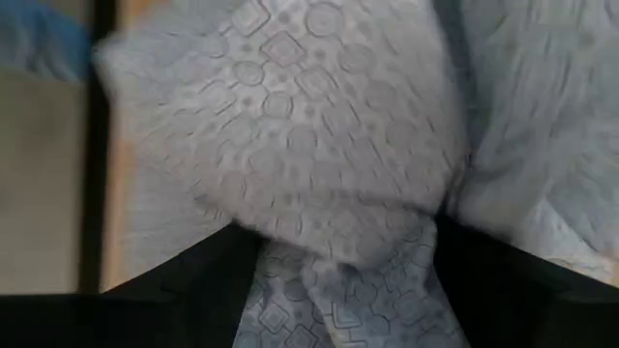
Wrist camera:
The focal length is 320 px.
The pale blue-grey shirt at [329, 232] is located 21 millimeters from the end effector's fingertips.
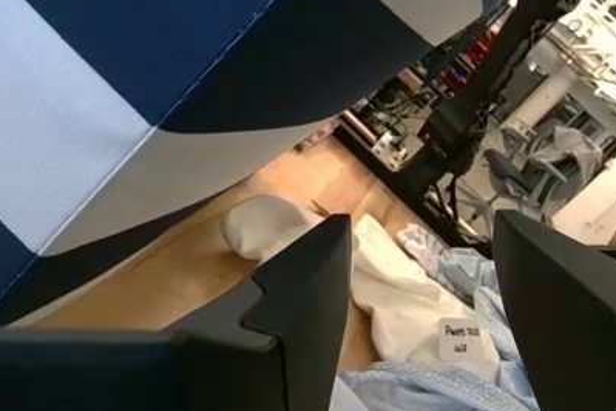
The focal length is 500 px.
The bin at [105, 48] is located 100 millimeters from the end effector's fingertips.
